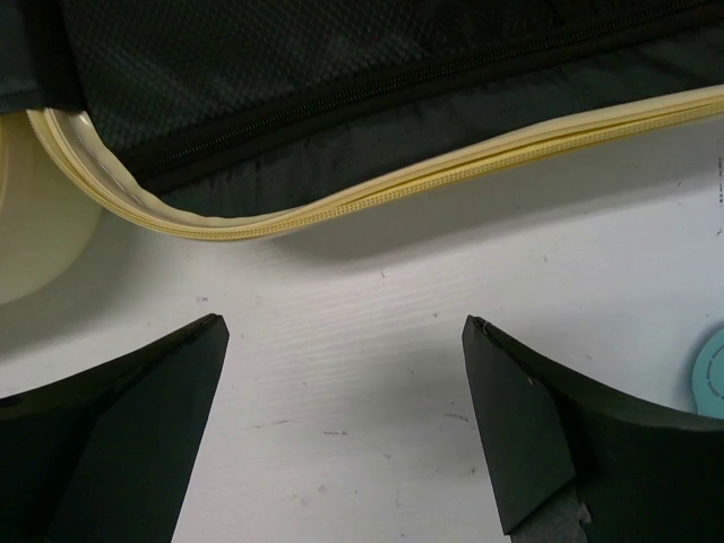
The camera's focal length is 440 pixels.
(1) What's the z-distance of the point at 65,22 from the camera?
Solution: 198 mm
(2) Depth to the point at 587,381, please.
Solution: 93 mm
(3) what's the real distance the point at 605,454 to the point at 477,197
Solution: 226 mm
(4) Distance of the point at 33,233 from the lens?
Solution: 217 mm
(5) What's the distance to the point at 477,197 from the camera position?
Solution: 274 mm
